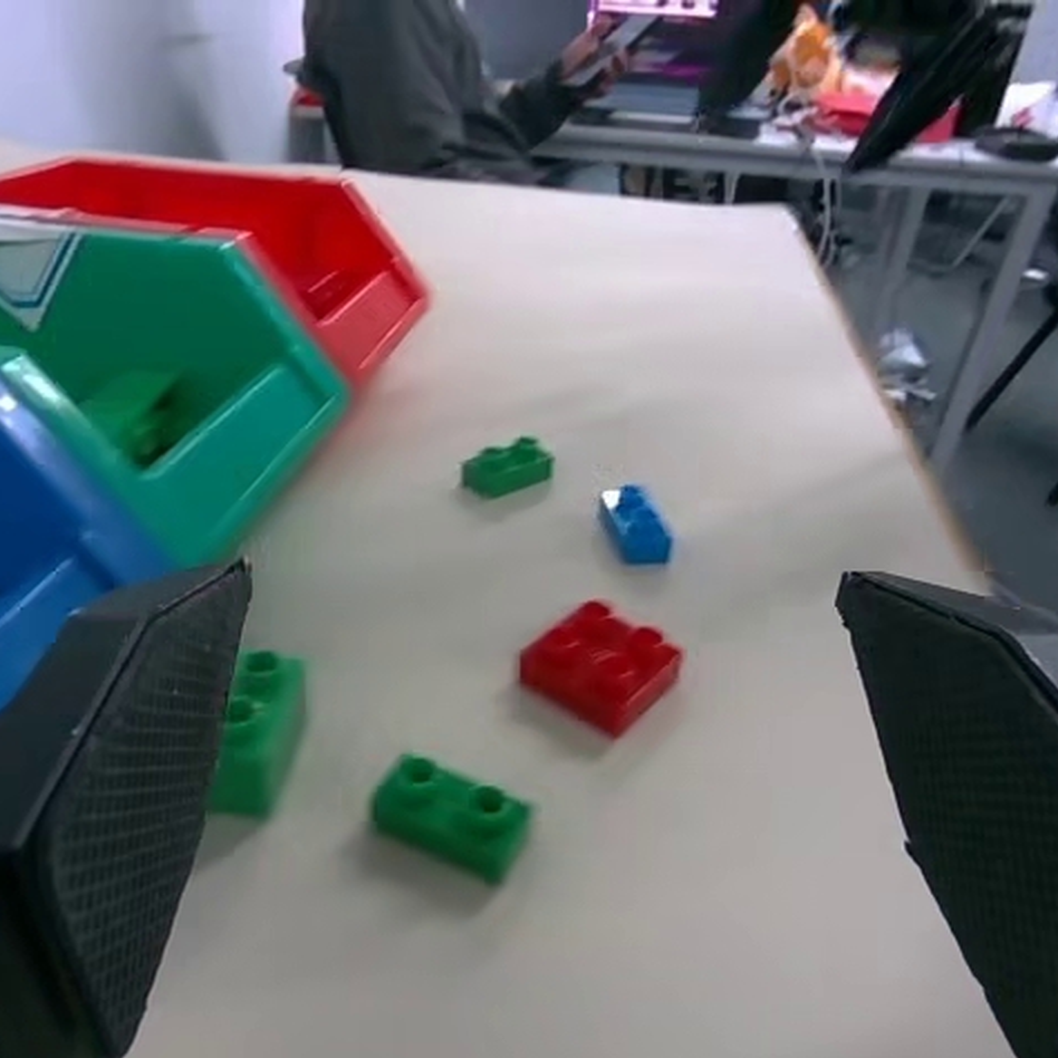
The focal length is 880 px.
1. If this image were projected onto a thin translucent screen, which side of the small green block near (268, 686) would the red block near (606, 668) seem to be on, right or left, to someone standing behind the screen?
Left
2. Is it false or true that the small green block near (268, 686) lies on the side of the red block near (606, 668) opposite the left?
False
